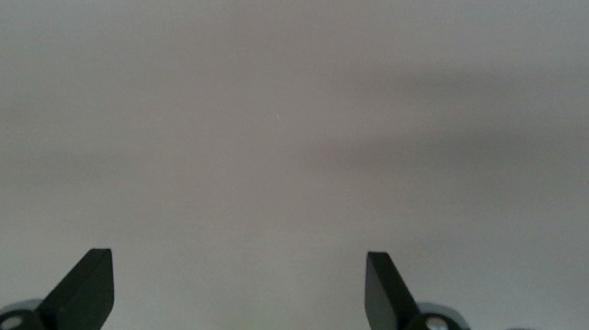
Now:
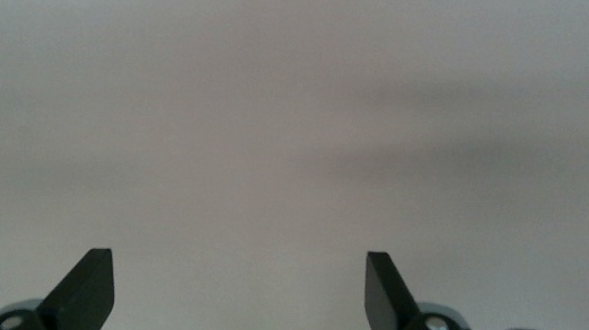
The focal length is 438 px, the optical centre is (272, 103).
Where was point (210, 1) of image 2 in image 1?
out of view
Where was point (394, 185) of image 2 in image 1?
[388, 169]
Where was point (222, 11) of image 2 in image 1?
out of view
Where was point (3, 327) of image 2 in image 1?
on the gripper
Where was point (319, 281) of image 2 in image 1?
[312, 266]
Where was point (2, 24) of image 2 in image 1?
out of view
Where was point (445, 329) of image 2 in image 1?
on the gripper
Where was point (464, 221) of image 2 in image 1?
[460, 206]
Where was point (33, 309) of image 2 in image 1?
on the gripper
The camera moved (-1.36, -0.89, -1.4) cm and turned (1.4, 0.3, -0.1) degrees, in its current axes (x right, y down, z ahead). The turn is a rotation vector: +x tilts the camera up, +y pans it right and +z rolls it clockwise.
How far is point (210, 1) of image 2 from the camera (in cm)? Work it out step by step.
Same point in image 1: out of view, so can't triangulate
Depth by eye ≈ 49.2 cm
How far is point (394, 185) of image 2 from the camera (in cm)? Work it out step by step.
Same point in image 1: (388, 169)
Lens distortion: small
Corrected for the turn = (388, 169) rotated by (-1.4, -0.3, 0.1) degrees = (386, 180)
Parallax in x = 386 - 394 = -8 px, too small to triangulate
Depth by eye ≈ 54.2 cm
